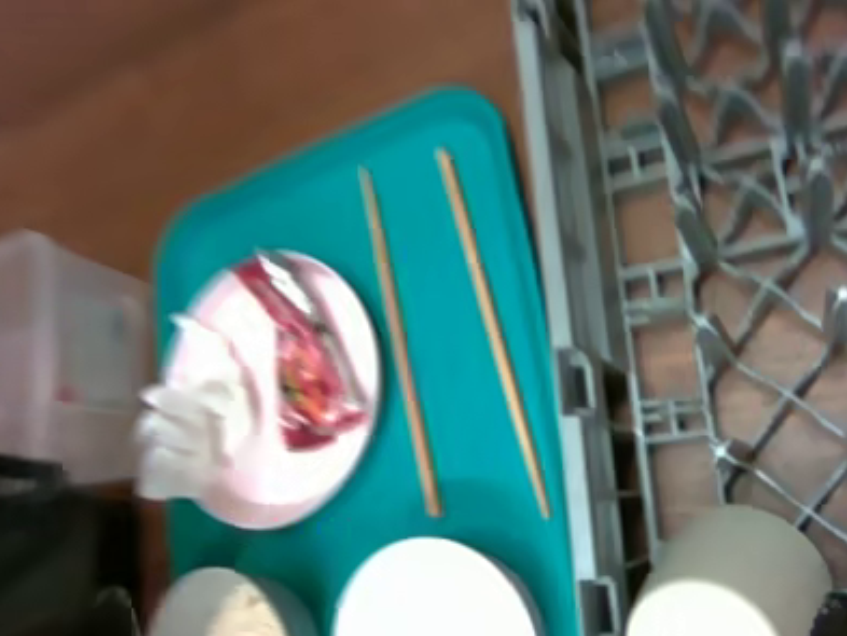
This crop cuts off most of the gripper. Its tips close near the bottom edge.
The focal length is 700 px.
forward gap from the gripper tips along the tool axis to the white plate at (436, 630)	22.5 cm
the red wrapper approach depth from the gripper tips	32.5 cm
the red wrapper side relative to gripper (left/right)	left
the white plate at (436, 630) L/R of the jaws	left
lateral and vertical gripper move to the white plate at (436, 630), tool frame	left: 2.0 cm; down: 22.4 cm
